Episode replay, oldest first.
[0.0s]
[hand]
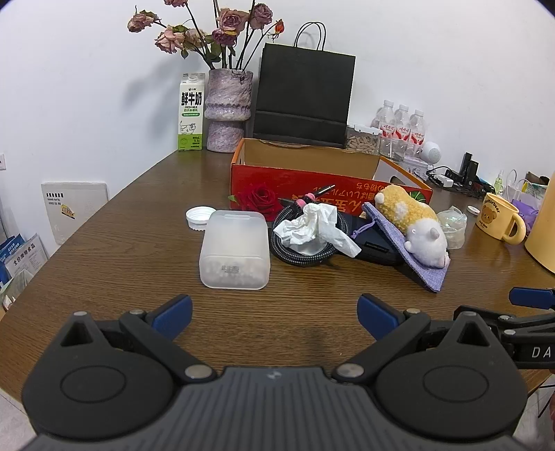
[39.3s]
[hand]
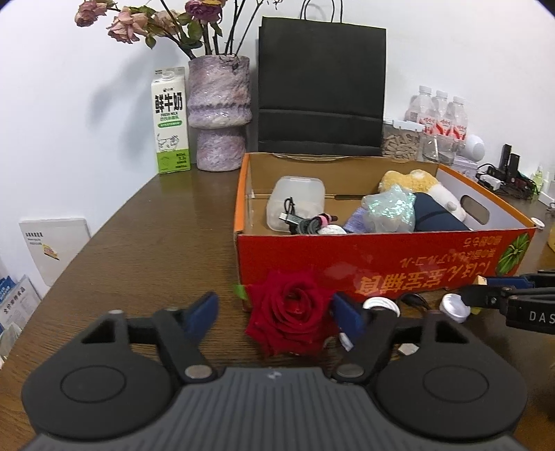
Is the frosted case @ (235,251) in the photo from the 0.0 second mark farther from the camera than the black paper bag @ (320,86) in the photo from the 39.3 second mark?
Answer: no
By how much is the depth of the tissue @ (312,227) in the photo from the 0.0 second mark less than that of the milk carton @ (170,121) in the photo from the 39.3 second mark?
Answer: 0.197 metres
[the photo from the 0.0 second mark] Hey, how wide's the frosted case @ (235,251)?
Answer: 0.063 metres
